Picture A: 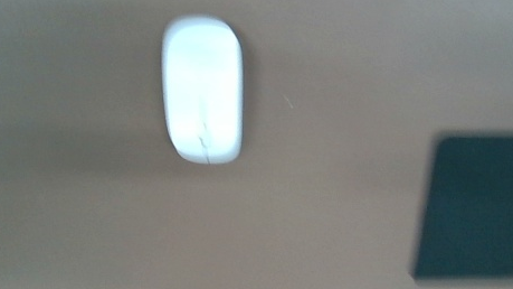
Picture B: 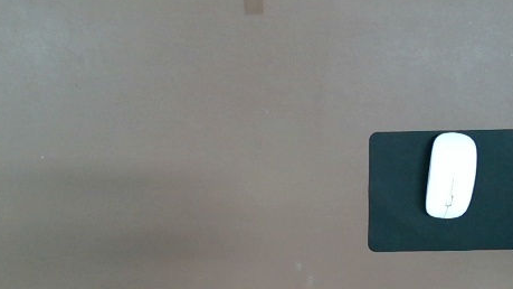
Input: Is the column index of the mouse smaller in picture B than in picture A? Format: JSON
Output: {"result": "no"}
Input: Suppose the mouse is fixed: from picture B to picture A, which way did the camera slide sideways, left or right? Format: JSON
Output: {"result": "right"}
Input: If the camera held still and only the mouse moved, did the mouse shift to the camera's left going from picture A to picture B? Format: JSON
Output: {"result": "no"}
